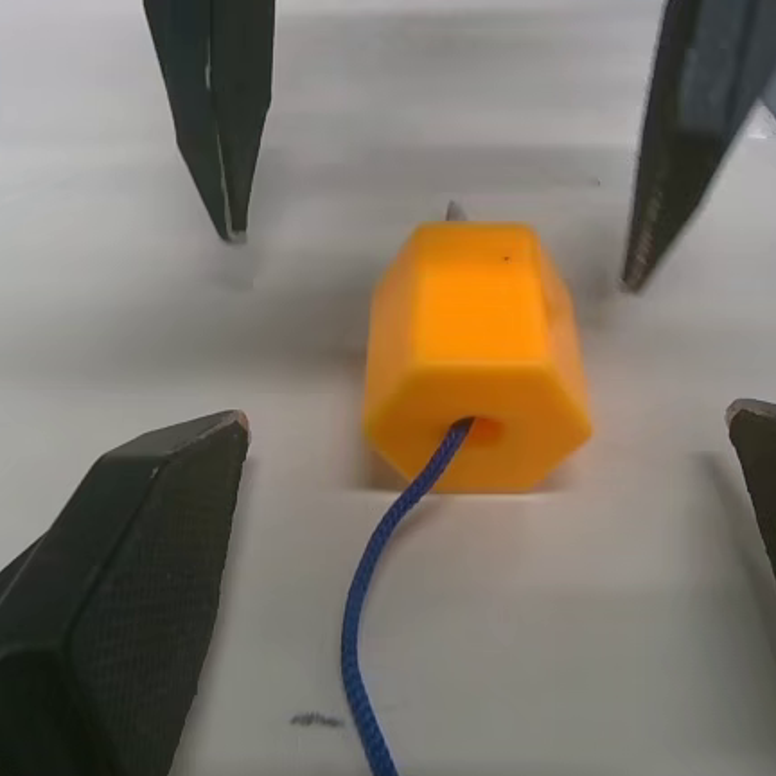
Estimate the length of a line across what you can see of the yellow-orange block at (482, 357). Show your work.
Physical size ≈ 3.0 cm
Endpoints: (367, 357), (581, 357)
Apparent size = 581 − 367 = 214 px
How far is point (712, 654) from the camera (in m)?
0.090
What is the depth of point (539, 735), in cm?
8.3
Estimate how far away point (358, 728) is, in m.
0.083
